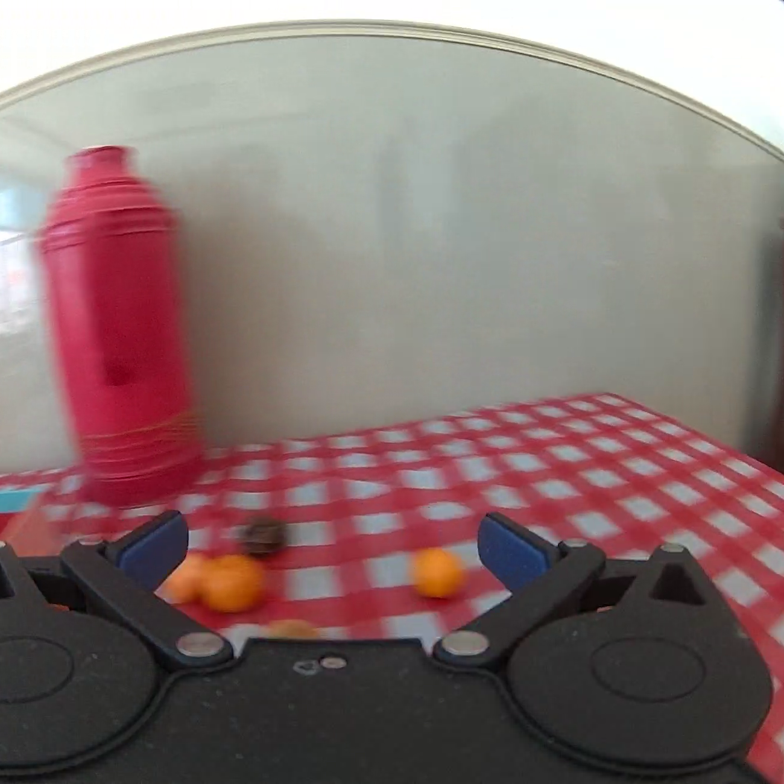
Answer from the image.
Query: Would you say the dark brown fruit near (262, 536) is wider than 6.6 cm?
a: Yes
b: No
Result: b
Query: What's the range from the camera to the tall red thermos near (122, 338)?
a: 36.1 cm
b: 63.1 cm
Result: a
Query: Say the depth of the dark brown fruit near (262, 536).
a: 32.0 cm
b: 13.0 cm
c: 20.4 cm
d: 8.3 cm
Result: a
Query: what is distance between the tall red thermos near (122, 338) and the red-and-white cloth near (617, 482)
a: 127.8 cm
b: 77.4 cm
c: 46.8 cm
d: 211.2 cm
Result: c
